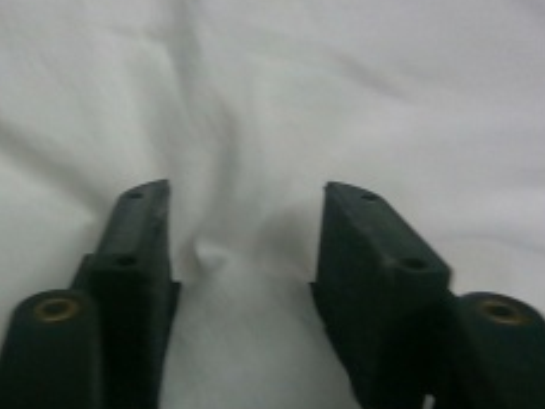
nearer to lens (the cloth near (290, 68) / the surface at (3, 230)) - the surface at (3, 230)
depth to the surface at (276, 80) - 17.4 cm
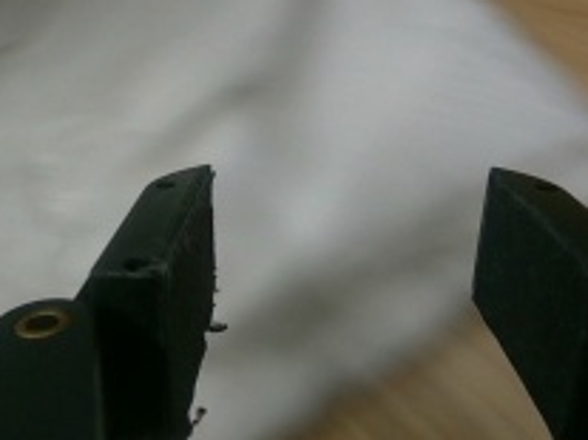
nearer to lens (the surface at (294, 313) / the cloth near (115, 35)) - the surface at (294, 313)
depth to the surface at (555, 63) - 20.4 cm
